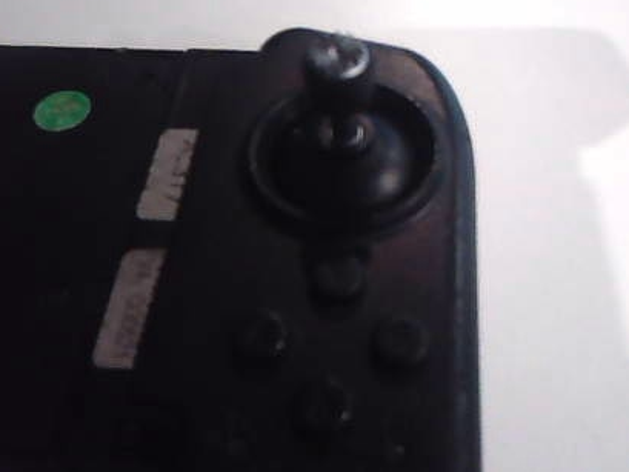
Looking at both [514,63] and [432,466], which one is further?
[514,63]

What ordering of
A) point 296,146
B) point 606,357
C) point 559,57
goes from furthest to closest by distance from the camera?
point 559,57 > point 606,357 > point 296,146

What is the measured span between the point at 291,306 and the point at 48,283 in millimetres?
42

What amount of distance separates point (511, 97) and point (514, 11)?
29 mm

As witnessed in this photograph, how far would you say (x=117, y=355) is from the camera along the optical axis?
0.103m

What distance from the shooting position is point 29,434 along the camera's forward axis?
100 millimetres

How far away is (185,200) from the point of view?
108 millimetres

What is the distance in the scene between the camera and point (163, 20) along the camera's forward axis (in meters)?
0.182

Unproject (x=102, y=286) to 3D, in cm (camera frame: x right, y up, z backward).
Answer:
(-3.2, -0.8, -11.0)

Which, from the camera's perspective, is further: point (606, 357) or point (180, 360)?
point (606, 357)

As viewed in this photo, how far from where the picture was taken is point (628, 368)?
0.405 feet

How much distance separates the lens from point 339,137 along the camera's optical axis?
100 millimetres

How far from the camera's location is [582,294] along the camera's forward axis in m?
0.132

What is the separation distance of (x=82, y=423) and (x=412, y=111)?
0.065 metres

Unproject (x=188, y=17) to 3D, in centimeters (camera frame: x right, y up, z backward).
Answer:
(-3.2, 5.6, -18.2)

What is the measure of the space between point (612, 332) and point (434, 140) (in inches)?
2.17

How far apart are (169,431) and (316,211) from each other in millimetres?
34

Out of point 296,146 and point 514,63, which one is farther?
point 514,63

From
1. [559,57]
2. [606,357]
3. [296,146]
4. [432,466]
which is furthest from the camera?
[559,57]

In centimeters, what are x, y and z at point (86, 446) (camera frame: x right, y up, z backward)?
(-3.0, -2.8, -9.8)

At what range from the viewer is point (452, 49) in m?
0.167

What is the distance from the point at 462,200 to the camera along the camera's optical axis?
3.95 inches

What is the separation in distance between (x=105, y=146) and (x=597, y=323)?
3.74 inches
